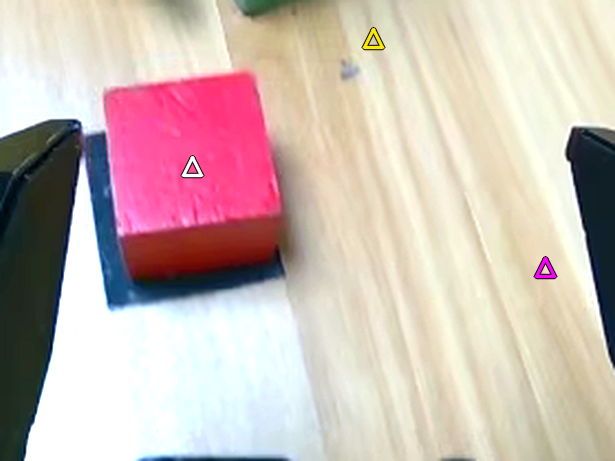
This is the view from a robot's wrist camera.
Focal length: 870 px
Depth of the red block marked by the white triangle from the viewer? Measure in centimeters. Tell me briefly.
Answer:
It's 21.9 centimeters away.
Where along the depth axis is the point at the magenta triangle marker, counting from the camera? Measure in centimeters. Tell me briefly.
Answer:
That's 24.6 centimeters.
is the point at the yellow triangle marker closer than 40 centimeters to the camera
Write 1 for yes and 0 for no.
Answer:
1
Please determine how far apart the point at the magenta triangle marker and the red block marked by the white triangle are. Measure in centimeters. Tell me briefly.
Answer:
The distance is about 10.2 centimeters.
